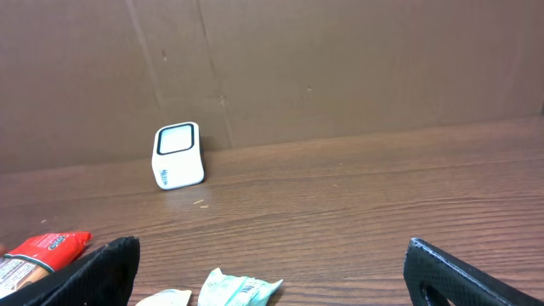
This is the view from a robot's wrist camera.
To bring the tool in line with the red-topped packet at (48, 252), nudge it left.
Only counting the approach direction, the red-topped packet at (48, 252) is forward of the fingertip plane by 19.7 centimetres.
